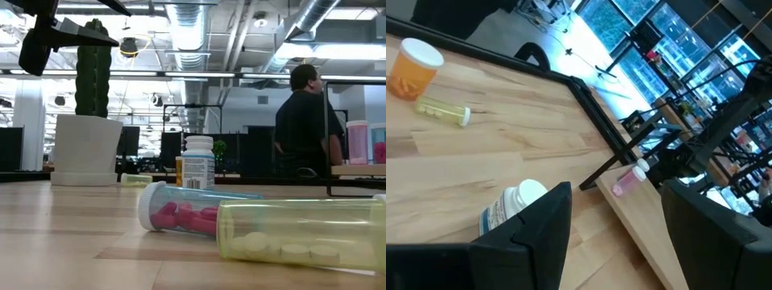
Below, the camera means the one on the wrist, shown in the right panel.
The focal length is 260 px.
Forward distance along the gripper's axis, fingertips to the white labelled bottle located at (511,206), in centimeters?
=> 12.9 cm
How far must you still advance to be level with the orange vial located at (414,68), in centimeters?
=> 22.0 cm
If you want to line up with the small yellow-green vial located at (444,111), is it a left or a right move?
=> left
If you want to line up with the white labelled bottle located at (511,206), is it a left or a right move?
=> left
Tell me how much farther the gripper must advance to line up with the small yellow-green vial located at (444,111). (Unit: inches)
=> 9.7 in
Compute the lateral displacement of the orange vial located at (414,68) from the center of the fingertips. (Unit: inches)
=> left 8.7 in
